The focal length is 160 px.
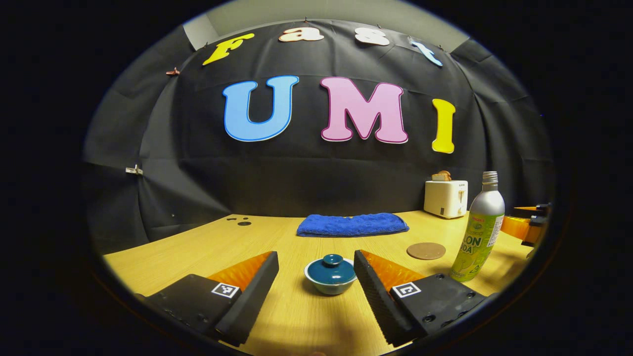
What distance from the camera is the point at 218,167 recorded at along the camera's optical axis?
583 mm

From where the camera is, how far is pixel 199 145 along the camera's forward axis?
1.803ft

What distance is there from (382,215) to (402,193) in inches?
6.62

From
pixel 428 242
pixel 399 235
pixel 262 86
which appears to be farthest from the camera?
pixel 262 86

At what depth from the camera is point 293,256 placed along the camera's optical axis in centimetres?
30.7

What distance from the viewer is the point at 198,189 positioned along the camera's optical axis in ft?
1.97

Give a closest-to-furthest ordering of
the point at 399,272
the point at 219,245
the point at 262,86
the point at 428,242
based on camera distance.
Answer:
the point at 399,272 → the point at 428,242 → the point at 219,245 → the point at 262,86

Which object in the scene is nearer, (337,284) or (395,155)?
(337,284)

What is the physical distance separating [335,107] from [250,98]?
1.138ft

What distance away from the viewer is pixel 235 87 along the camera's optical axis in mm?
511

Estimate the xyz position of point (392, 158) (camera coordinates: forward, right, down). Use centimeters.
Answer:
(57.2, 31.2, -10.6)

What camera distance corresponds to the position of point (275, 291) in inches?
6.93

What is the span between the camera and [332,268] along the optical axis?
0.559ft

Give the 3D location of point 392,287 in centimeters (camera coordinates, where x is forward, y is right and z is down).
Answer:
(6.5, 4.6, 7.0)

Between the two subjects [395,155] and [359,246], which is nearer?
[359,246]

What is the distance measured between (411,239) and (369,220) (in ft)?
0.56

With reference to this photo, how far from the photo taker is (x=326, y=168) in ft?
1.93

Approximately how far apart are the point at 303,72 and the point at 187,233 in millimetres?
815

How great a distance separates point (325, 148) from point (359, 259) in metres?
0.50

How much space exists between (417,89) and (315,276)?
2.869ft

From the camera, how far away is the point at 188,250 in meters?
0.26

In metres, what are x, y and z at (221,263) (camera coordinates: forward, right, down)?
(0.240, -0.188, 0.185)

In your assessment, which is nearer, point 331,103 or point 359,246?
point 359,246
